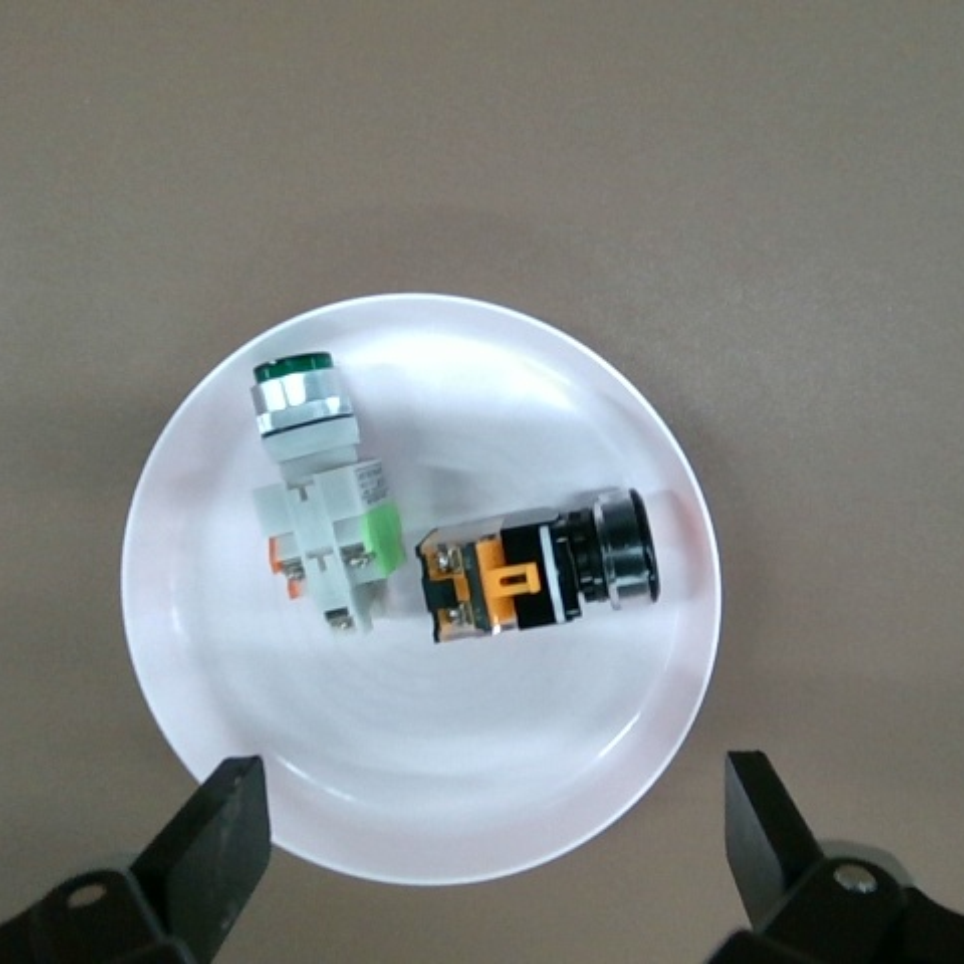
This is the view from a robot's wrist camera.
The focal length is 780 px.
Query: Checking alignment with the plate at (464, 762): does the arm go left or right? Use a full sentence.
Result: Aligning the TCP with the plate at (464, 762) requires a shift to the left.
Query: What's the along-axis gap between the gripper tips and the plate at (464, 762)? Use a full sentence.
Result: The plate at (464, 762) lies ahead of the gripper tips, along the gripper axis, by 9.3 centimetres.
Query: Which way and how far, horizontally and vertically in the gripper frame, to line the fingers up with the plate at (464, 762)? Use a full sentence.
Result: In gripper coordinates, pointing the fingers straight at the plate at (464, 762) calls for a shift of 1.6 centimetres to the left and 4.5 centimetres down.
